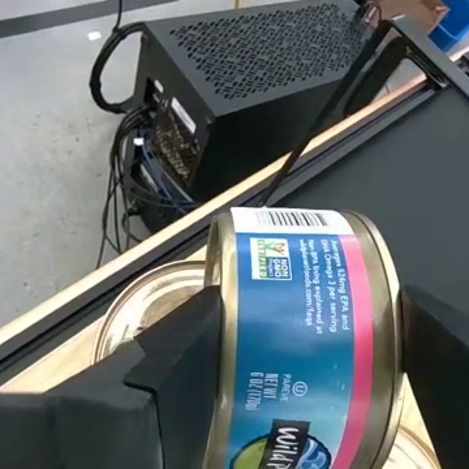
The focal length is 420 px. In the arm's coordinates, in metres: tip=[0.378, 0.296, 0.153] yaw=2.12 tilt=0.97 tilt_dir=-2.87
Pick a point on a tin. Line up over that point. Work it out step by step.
Tin: at (304, 331)
Spot straight below the gripper: (309, 311)
Offset right in the picture ≈ -0.007 m
Offset up in the picture ≈ -0.010 m
Picture right, in the arm's axes = (cos(yaw), sin(yaw)) = (cos(2.12), sin(2.12)) = (-0.522, 0.853)
Picture up, in the arm's axes = (-sin(yaw), cos(yaw)) = (-0.853, -0.522)
Move = offset right * picture right + offset up * picture up = -0.007 * (-0.522, 0.853) + (-0.010) * (-0.853, -0.522) = (0.012, -0.001) m
Target = tip + move = (0.378, 0.296) + (0.012, -0.001) = (0.390, 0.295) m
Length of the move = sqrt(0.012^2 + (-0.001)^2) = 0.012 m
Lined up before the move (within 0.02 m)? 0.012 < 0.02, so yes
